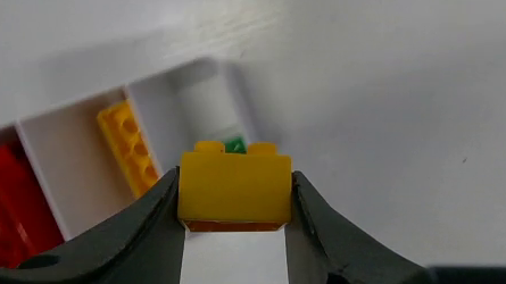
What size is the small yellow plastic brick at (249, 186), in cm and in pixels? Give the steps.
Real size ~ 3.2 cm
Edges: (179, 186), (290, 186)
Apparent size = 290 - 179 = 111 px
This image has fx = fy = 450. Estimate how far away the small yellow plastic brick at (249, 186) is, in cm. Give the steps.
Depth = focal length * real size / apparent size = 450 * 3.2 / 111 = 13.0 cm
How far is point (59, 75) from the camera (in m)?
0.33
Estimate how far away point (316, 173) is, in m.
0.33
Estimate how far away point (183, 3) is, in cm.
31.6
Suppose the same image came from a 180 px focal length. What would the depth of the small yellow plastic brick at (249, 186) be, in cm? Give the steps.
Depth = focal length * real size / apparent size = 180 * 3.2 / 111 = 5.2 cm
